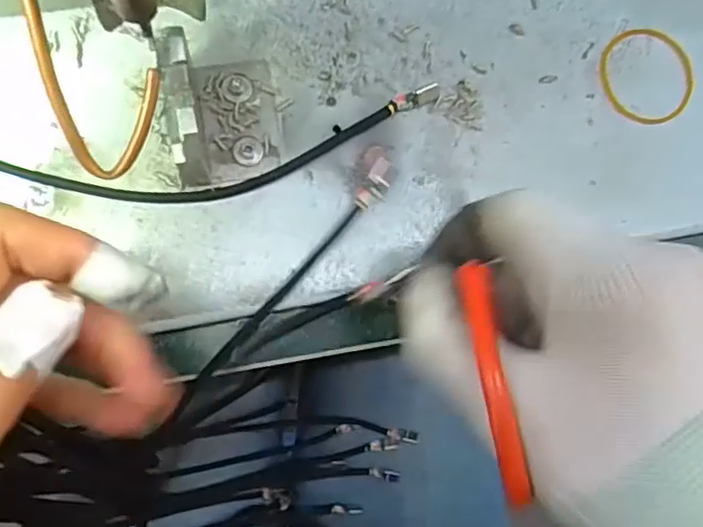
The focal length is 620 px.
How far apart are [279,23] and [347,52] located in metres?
0.032

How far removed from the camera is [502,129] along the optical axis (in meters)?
0.279

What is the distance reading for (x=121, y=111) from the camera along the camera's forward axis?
0.847 feet

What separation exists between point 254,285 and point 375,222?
2.25 inches

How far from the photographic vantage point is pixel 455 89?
0.916 feet

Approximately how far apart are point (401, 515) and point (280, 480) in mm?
100

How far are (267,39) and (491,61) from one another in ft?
0.332

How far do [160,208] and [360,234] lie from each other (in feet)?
0.272

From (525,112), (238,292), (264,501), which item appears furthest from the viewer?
(264,501)

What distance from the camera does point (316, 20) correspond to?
0.274 meters

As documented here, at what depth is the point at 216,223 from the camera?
257 millimetres

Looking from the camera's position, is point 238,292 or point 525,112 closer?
point 238,292

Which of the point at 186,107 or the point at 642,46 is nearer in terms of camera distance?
the point at 186,107

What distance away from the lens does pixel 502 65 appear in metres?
0.284

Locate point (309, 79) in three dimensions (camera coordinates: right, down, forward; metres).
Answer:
(-0.018, -0.080, 0.271)

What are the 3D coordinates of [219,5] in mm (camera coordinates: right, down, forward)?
(-57, -111, 269)

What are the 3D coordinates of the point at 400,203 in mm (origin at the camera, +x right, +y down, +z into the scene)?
(21, -26, 269)

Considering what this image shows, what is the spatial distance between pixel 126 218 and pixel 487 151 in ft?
0.514

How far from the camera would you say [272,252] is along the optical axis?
0.258 metres

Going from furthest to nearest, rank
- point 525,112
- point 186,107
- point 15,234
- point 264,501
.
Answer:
point 264,501
point 525,112
point 186,107
point 15,234

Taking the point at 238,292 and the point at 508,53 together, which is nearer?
the point at 238,292

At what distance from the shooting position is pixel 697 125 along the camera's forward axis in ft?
0.968

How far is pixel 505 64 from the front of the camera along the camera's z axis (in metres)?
0.284
